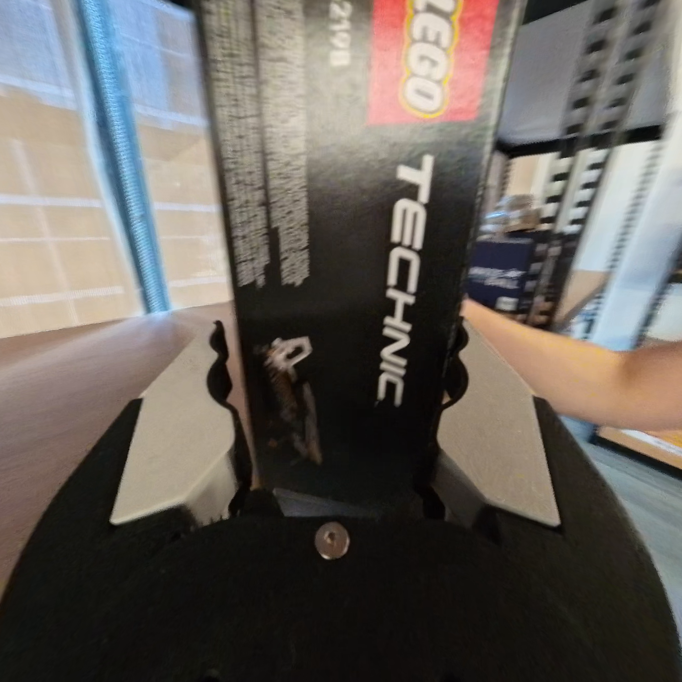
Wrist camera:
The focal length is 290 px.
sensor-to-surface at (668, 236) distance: 191.4 centimetres.
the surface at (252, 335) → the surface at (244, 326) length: 0.4 centimetres.
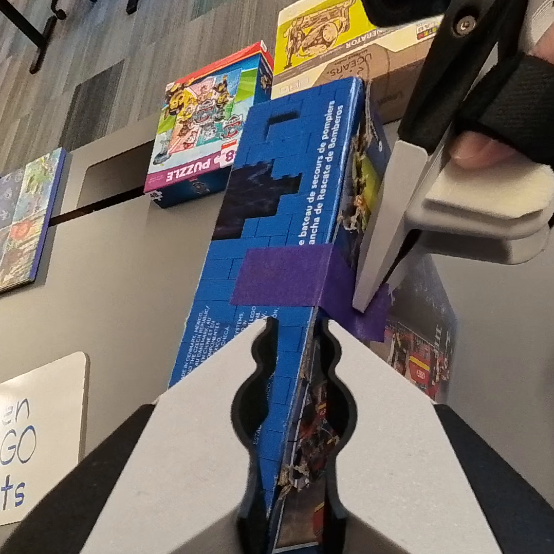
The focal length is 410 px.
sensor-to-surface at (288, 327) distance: 15.1 centimetres.
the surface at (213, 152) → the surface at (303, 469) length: 54.2 centimetres.
